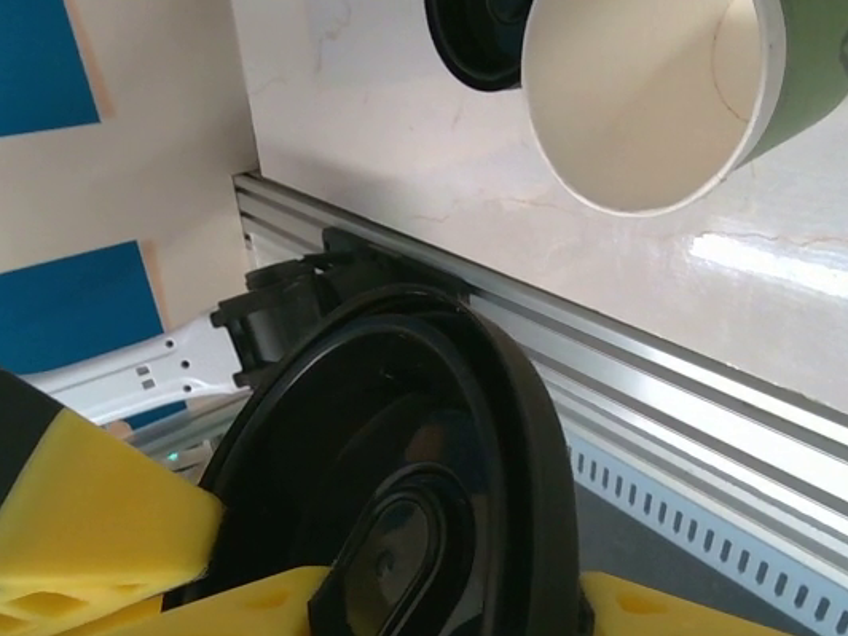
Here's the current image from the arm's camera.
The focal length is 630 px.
What is the two-direction offset between the gripper axis and the lidless olive paper coffee cup @ (654, 85)?
right 8.3 cm and up 6.3 cm
How far must the jaws travel forward to reach the level of the lidless olive paper coffee cup @ (654, 85)?
21.1 cm
